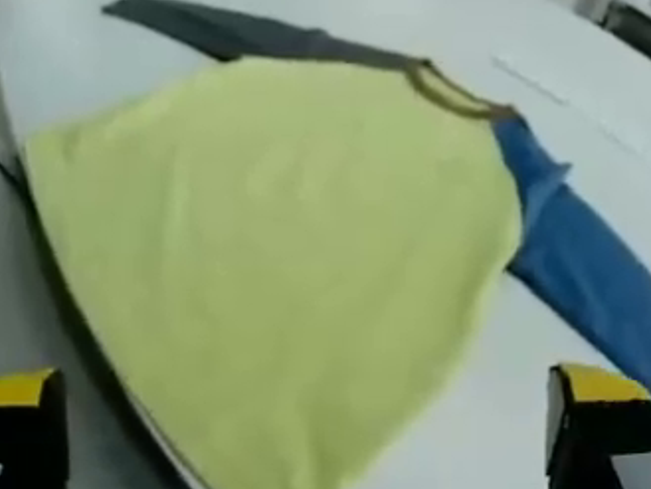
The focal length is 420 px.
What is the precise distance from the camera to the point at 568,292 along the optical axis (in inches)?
11.08

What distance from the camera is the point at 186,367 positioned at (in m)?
0.218

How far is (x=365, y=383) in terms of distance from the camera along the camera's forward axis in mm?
226

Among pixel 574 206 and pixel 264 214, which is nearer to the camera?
pixel 264 214

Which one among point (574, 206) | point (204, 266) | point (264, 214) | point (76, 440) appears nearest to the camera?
point (76, 440)

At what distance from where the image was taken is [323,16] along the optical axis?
21.03 inches

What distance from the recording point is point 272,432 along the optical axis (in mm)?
203

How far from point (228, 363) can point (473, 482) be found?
153 millimetres

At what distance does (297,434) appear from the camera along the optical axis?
0.203 metres

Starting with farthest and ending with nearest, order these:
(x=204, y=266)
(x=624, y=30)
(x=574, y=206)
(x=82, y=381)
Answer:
(x=624, y=30)
(x=574, y=206)
(x=204, y=266)
(x=82, y=381)

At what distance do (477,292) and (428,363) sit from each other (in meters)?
0.063

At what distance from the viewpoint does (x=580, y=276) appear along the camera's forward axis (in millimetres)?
293

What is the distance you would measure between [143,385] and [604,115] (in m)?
0.620

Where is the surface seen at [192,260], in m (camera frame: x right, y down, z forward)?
(-0.085, 0.011, 0.262)

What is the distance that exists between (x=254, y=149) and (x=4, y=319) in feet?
0.769

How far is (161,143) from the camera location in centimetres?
32.7

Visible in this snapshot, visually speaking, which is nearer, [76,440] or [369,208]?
[76,440]

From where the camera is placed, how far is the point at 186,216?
0.283 metres

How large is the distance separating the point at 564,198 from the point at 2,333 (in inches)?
18.22

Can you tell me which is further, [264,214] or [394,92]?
[394,92]

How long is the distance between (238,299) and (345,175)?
138 millimetres

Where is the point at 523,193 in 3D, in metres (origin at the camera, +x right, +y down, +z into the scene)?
(0.173, -0.041, 0.336)

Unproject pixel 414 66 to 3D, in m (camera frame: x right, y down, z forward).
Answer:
(0.109, -0.210, 0.461)
